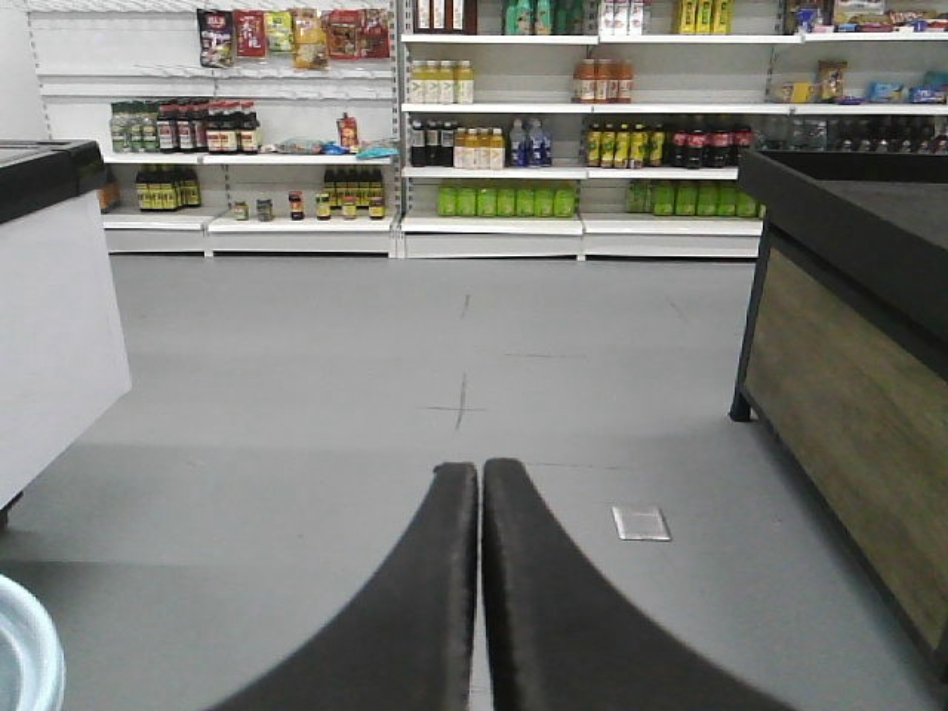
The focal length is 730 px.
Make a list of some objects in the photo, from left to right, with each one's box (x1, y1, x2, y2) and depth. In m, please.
snack bag: [197, 9, 234, 68]; 3.637 m
snack bag: [234, 10, 267, 58]; 3.645 m
small jar: [256, 198, 274, 222]; 3.678 m
snack bag: [265, 10, 293, 53]; 3.636 m
snack bag: [290, 9, 327, 70]; 3.645 m
small jar: [316, 191, 332, 221]; 3.703 m
small jar: [341, 196, 357, 219]; 3.714 m
small jar: [369, 196, 385, 219]; 3.724 m
white store shelf: [401, 210, 584, 237]; 3.735 m
white store shelf: [401, 166, 587, 181]; 3.587 m
green can: [437, 187, 458, 216]; 3.755 m
green can: [477, 188, 498, 218]; 3.746 m
white store shelf: [582, 213, 763, 237]; 3.708 m
white store shelf: [587, 167, 738, 181]; 3.566 m
green can: [652, 181, 675, 216]; 3.750 m
green can: [696, 181, 718, 216]; 3.764 m

